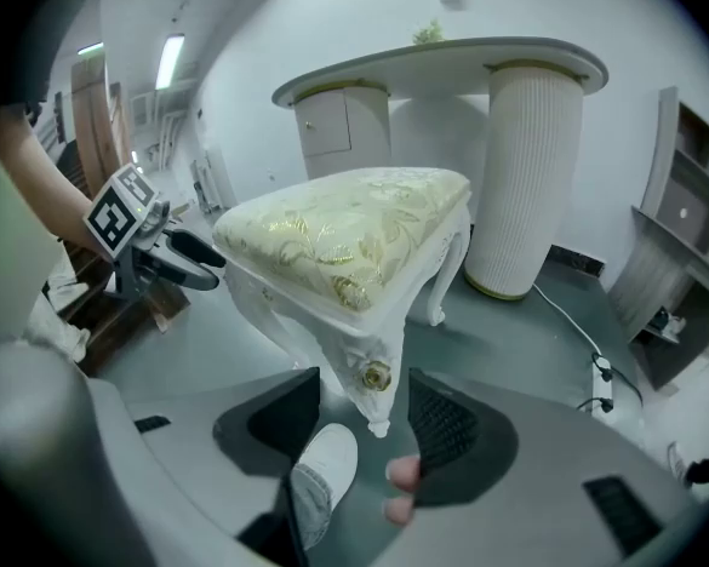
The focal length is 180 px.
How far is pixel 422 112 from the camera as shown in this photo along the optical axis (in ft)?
1.156

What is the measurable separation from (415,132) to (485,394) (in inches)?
23.25

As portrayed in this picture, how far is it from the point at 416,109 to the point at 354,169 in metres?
0.300

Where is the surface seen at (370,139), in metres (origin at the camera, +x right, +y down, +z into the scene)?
(0.048, -0.505, 0.541)

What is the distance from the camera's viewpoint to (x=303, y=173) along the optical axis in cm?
132.4

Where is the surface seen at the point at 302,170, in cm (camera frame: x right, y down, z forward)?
(-42.9, -90.3, 130.7)

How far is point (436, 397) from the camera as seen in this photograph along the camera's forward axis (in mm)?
73

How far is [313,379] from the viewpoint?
10.0cm

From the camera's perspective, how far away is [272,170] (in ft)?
4.934

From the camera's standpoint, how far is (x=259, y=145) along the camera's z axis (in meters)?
1.416

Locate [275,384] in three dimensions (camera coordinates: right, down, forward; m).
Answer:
(-0.040, 0.050, 0.082)

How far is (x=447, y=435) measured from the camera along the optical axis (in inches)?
2.52

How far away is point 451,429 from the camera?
0.205 feet

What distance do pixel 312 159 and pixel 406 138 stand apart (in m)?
0.380

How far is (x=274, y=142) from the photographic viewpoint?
129.6cm

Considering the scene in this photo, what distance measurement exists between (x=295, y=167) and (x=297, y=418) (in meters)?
1.685
